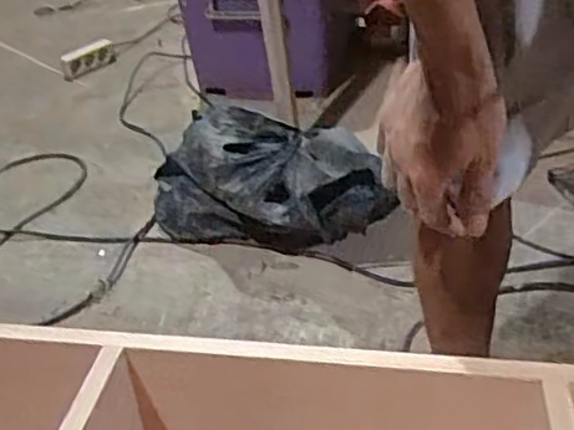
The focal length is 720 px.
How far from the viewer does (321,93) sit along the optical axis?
5.672ft

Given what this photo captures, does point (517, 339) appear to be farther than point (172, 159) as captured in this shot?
No

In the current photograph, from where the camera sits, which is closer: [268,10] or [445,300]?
[445,300]

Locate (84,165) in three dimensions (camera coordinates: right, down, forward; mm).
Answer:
(-450, -109, 1583)

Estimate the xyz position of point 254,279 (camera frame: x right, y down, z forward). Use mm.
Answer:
(-54, 107, 1204)

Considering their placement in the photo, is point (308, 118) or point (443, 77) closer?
point (443, 77)

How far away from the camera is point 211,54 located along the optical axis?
1.745 meters

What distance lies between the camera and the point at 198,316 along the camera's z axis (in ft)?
3.740

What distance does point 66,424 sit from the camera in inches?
20.78

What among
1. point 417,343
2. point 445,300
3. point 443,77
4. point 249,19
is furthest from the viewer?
point 249,19

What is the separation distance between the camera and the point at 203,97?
69.22 inches

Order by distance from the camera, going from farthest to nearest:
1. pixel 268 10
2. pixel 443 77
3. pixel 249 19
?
pixel 249 19 → pixel 268 10 → pixel 443 77

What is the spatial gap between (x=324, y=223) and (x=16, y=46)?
5.049ft

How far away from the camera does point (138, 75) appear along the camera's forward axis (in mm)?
1921

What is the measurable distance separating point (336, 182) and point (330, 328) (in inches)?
8.89

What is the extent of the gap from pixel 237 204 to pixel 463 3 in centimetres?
67.3

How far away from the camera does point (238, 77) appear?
177.3cm

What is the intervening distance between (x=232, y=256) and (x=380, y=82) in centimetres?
78.5

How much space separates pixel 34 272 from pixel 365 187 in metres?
0.621

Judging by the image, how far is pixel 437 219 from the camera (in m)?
0.599

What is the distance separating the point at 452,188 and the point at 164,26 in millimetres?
1796

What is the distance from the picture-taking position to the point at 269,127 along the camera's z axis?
1.198 metres

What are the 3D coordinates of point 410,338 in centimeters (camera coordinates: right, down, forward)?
(18.2, 18.3, 107.1)
